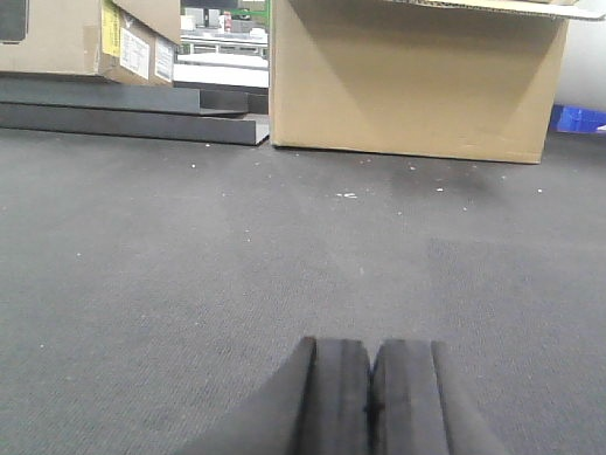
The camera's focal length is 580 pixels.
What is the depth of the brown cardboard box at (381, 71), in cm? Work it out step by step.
Real span ≈ 43.2 cm
Opposite edges: (272, 64), (555, 84)
Apparent span = √((555 − 272)² + (84 − 64)²) = 284 px
Distance = focal length × real span / apparent span = 580 × 43.2 / 284 = 88.2 cm
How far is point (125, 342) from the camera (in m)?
0.378
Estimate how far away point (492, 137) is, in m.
0.923
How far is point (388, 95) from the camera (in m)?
0.884
